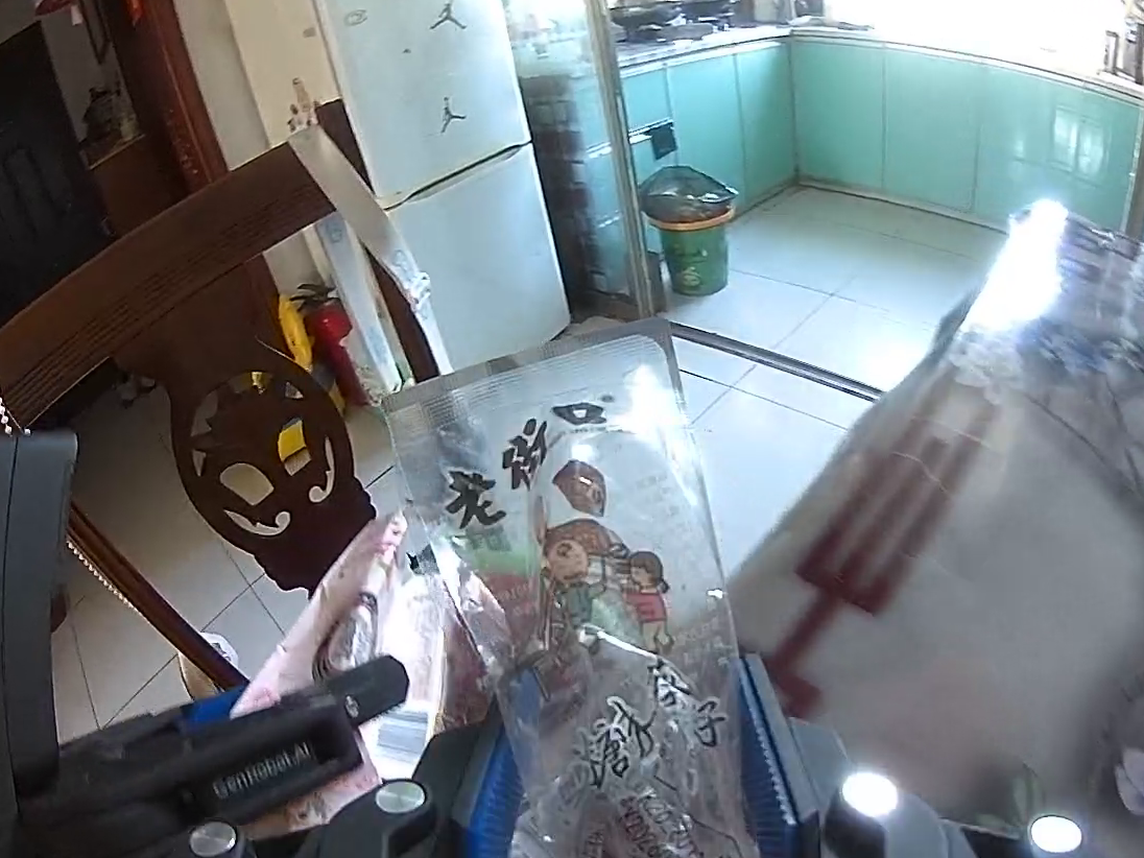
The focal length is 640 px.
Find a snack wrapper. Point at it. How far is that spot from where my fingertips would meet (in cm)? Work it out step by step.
Where the fingertips would meet: at (640, 688), depth ~ 12.9 cm
Snack wrapper: at (554, 476), depth ~ 10.6 cm
Ahead = object depth - fingertip depth = 10.6 - 12.9 = -2.3 cm
Right of the fingertips ~ -1.4 cm
Down from the fingertips ~ -4.2 cm
Total distance = sqrt(ahead**2 + right**2 + down**2) = sqrt((-2.3)**2 + (-1.4)**2 + (-4.2)**2) = 5.0 cm
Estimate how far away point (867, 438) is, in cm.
33.7
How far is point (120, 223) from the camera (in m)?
1.814
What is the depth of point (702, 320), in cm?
184.0
